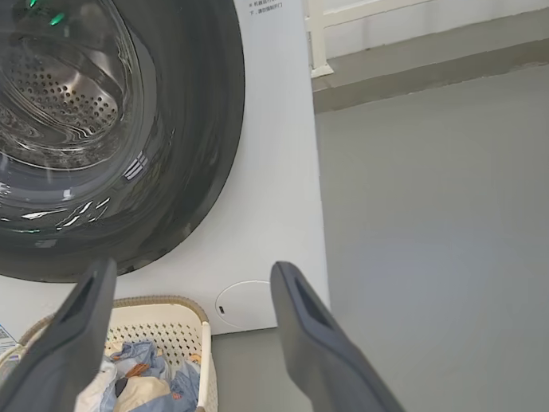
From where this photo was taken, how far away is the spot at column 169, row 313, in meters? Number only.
0.509
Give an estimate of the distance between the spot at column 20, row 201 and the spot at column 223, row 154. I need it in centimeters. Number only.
25.6
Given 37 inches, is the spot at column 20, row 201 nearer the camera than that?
yes
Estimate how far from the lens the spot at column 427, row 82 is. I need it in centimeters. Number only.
117.5
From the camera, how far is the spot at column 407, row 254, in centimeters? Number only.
68.8
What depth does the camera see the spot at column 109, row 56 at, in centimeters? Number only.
36.8
